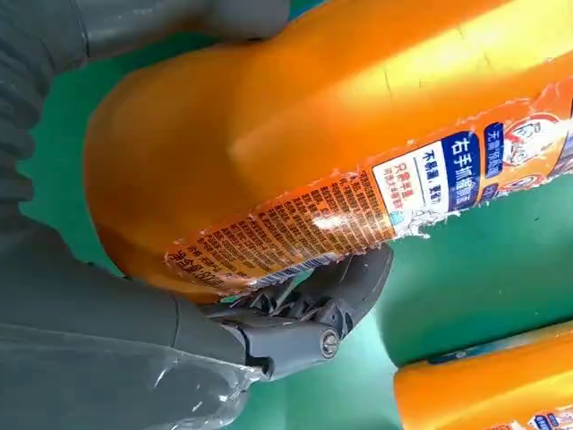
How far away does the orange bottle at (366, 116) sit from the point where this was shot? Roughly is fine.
Roughly 0.09 m from the viewpoint.
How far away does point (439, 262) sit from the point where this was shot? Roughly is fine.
Roughly 0.19 m from the viewpoint.
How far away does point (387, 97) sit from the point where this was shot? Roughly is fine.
Roughly 0.09 m from the viewpoint.
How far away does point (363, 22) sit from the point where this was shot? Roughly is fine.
Roughly 0.09 m from the viewpoint.
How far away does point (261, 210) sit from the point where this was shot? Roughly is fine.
Roughly 0.10 m from the viewpoint.
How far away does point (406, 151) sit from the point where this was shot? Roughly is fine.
Roughly 0.09 m from the viewpoint.
